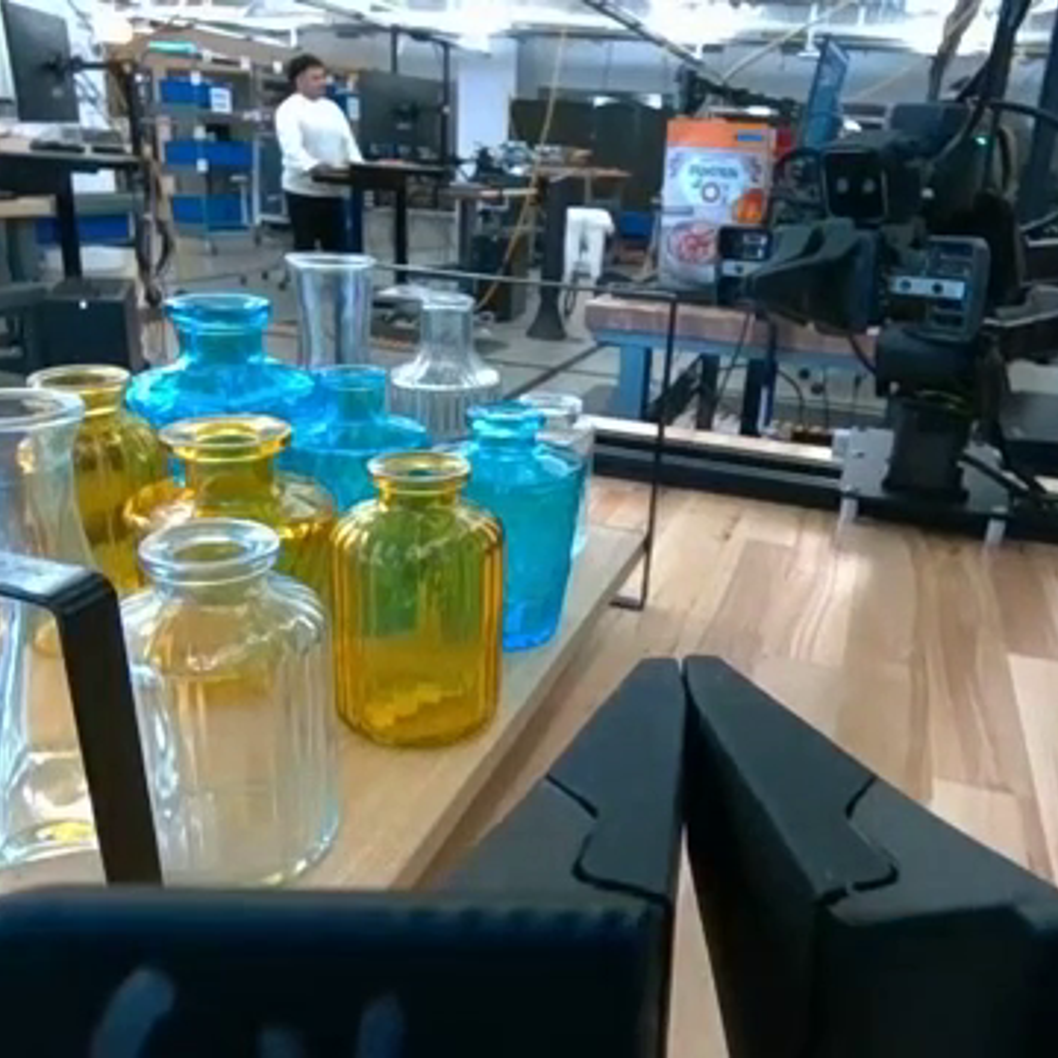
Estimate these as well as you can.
- Hey, how wide's the yellow vase located at (415, 542)?
A) 57mm
B) 34mm
- A) 57mm
- What's the span of the yellow vase located at (415, 542) along its longest direction?
A) 102mm
B) 71mm
- A) 102mm
